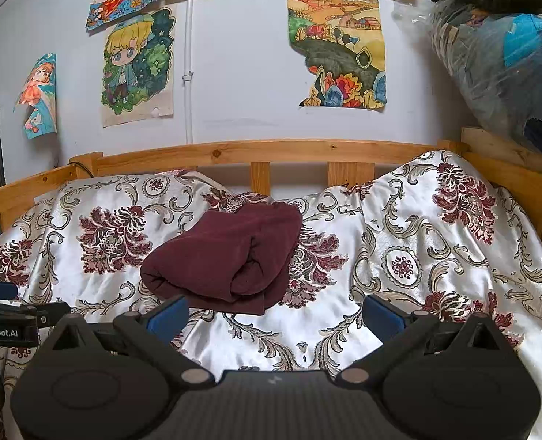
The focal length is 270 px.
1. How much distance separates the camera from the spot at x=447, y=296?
11.5 inches.
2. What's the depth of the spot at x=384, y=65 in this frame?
24.0 inches.
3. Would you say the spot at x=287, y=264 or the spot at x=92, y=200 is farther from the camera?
The spot at x=92, y=200.
